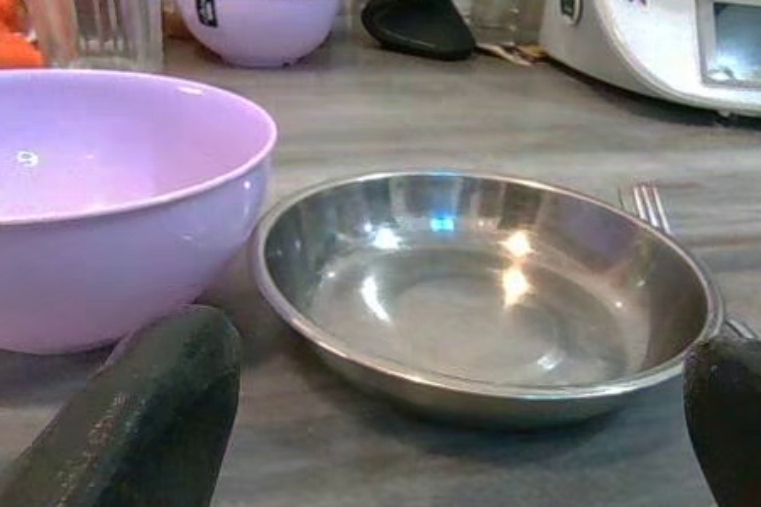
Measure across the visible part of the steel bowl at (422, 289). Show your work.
Real size ≈ 14.3 cm
Edges: (254, 264), (712, 334)
Apparent size = sqrt((712 - 254)^2 + (334 - 264)^2) = 463 px
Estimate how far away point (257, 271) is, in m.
0.209
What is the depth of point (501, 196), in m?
0.289
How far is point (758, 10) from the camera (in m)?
0.533
